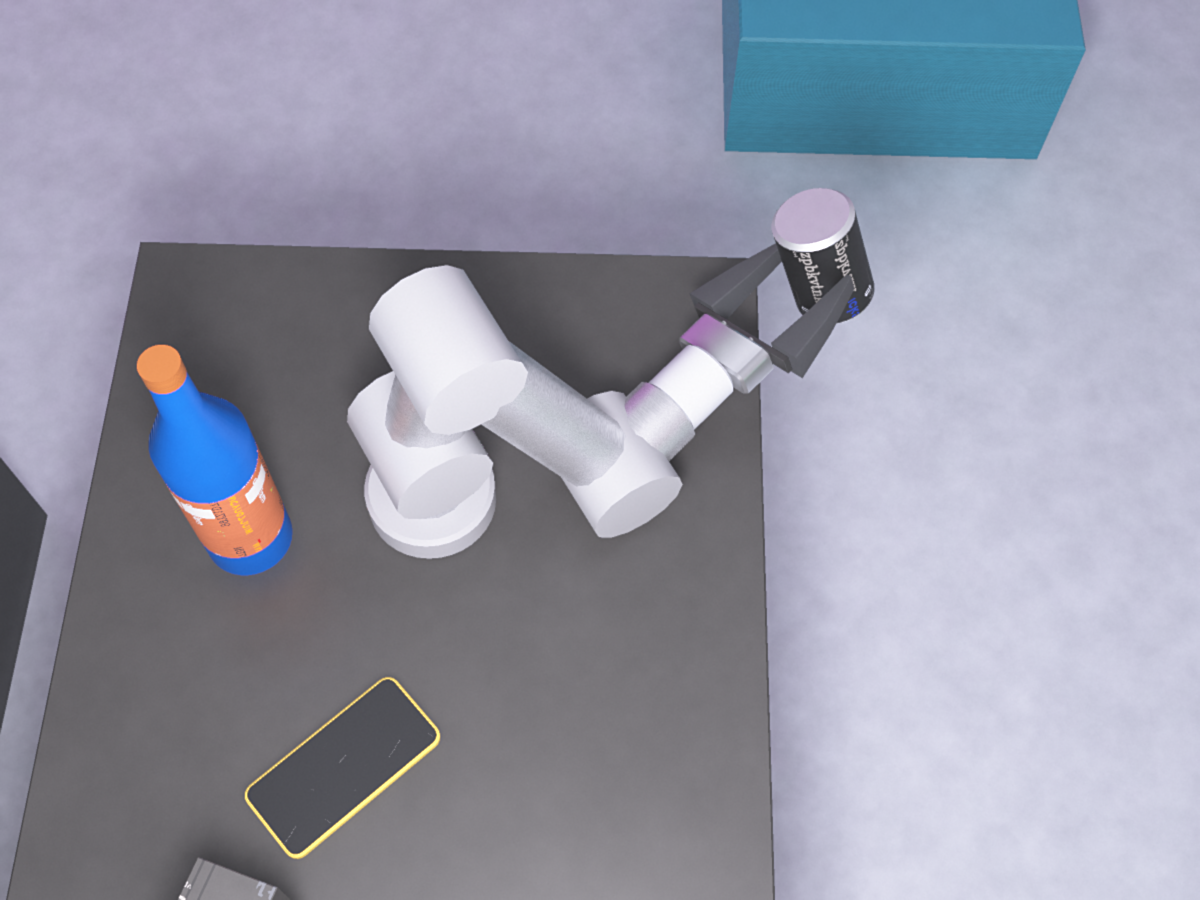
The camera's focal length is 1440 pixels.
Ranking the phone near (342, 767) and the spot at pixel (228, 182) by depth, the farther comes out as the spot at pixel (228, 182).
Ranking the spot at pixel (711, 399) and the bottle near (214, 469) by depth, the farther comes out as the spot at pixel (711, 399).
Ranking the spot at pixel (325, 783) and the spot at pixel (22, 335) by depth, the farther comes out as the spot at pixel (22, 335).
